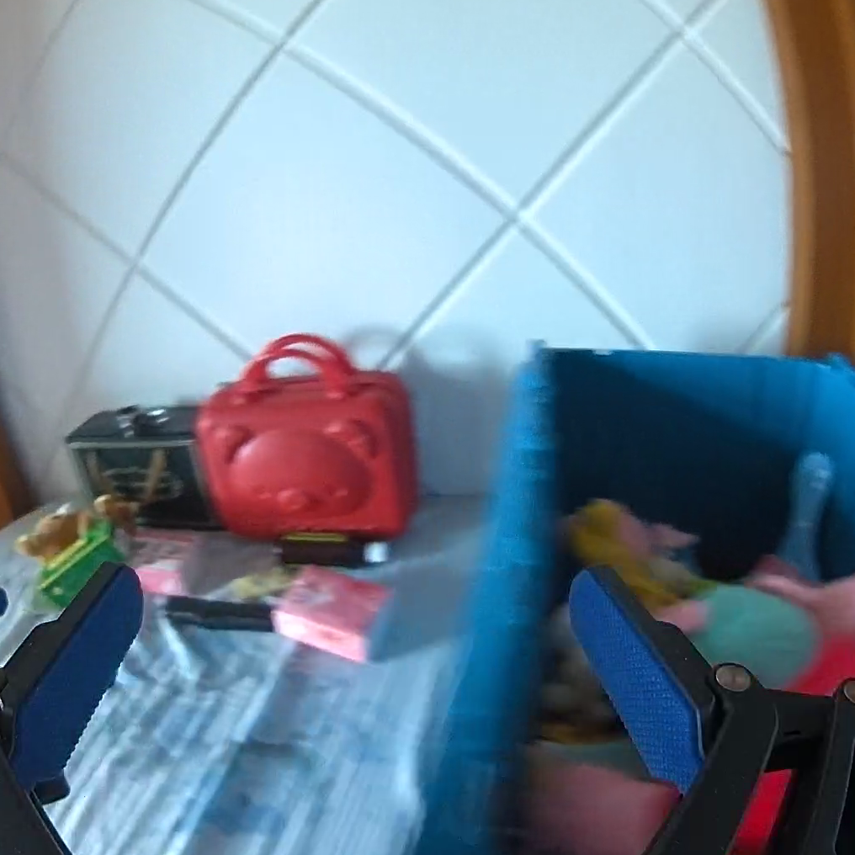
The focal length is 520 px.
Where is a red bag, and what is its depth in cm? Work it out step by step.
Position in the image: (299, 453)
Opposite edges: (197, 436), (412, 436)
Apparent size = 412 - 197 = 215 px
Actual size ≈ 29.5 cm
Depth = focal length × actual size / apparent size = 520 × 29.5 / 215 = 71.3 cm
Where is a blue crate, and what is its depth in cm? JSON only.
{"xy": [696, 442], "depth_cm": 51.6}
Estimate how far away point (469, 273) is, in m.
0.702
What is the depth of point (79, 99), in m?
0.665
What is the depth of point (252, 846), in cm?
34.0
